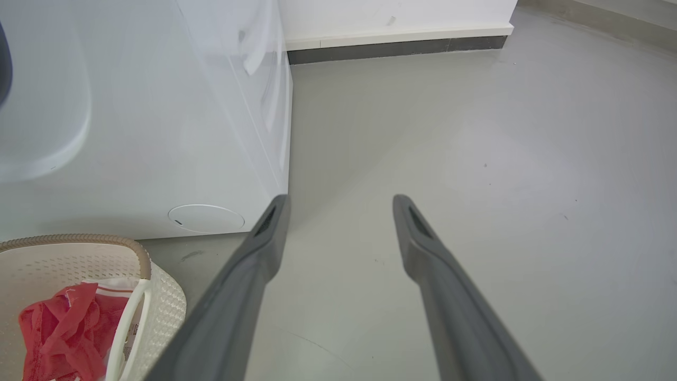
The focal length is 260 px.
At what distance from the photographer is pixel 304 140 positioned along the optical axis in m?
0.64

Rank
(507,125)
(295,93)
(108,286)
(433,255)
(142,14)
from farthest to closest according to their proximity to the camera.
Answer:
(295,93)
(507,125)
(108,286)
(142,14)
(433,255)

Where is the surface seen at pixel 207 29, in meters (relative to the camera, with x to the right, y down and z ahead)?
(-0.108, -0.131, 0.213)

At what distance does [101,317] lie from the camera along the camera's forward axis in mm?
368

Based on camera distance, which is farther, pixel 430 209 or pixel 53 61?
pixel 430 209

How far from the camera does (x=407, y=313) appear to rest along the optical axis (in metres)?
0.41

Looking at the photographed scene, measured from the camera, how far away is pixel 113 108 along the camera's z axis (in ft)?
0.77

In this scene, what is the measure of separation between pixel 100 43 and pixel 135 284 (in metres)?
0.39

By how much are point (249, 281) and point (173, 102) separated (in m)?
0.23

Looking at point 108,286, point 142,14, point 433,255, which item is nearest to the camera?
point 433,255

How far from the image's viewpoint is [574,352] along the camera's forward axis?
367 mm

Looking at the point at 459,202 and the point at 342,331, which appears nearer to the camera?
the point at 342,331

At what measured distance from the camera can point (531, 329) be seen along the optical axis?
0.39 m

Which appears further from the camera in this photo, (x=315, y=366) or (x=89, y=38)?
(x=315, y=366)

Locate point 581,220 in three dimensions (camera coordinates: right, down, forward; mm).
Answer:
(470, 64, 483)

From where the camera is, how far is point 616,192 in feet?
1.68

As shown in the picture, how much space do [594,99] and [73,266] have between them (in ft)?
3.95

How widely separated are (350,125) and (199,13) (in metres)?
0.48

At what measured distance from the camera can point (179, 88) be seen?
22.5 centimetres

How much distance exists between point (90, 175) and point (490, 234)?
62.1cm

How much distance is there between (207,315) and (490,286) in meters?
0.49

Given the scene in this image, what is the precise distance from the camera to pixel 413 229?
9.3 cm

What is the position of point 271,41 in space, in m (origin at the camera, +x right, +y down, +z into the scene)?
(-0.130, -0.289, 0.511)
